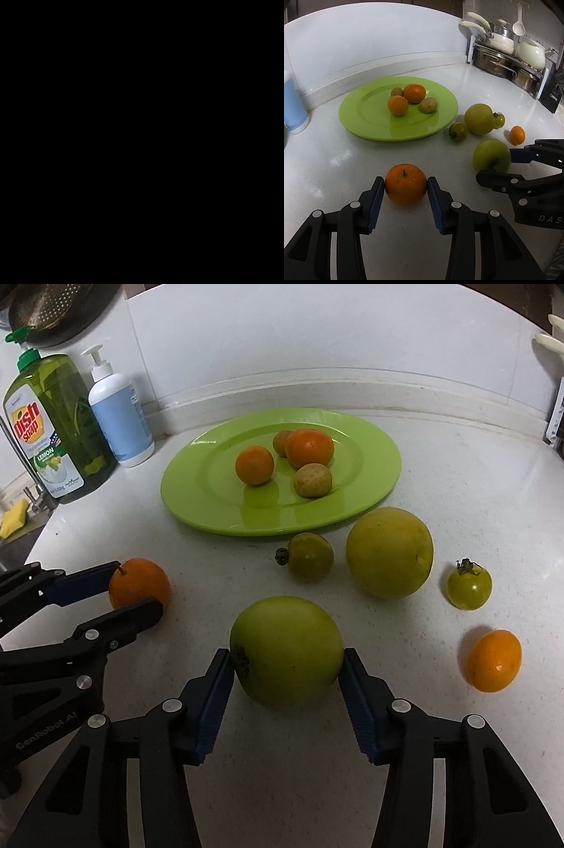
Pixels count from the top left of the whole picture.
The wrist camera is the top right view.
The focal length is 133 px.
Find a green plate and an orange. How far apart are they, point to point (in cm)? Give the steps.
Green plate: pixel (355, 120), depth ≈ 19.9 cm
Orange: pixel (405, 187), depth ≈ 10.5 cm
Offset across the image ≈ 11.0 cm
Depth offset = 19.9 − 10.5 = 9.4 cm
Distance = √(offset across the image² + depth offset²) = √(11.0² + 9.4²) = 14.5 cm
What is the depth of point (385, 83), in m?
0.288
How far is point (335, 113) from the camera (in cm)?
24.4
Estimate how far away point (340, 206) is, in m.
0.126
